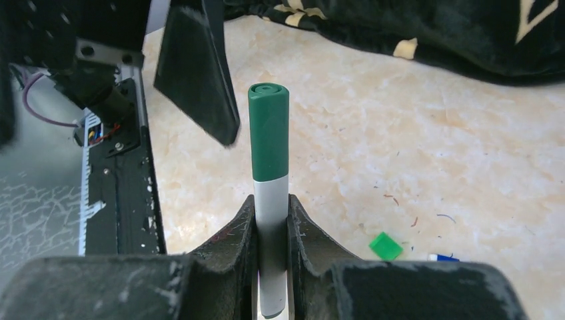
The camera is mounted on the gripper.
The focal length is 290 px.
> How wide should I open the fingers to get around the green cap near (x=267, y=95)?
11 millimetres
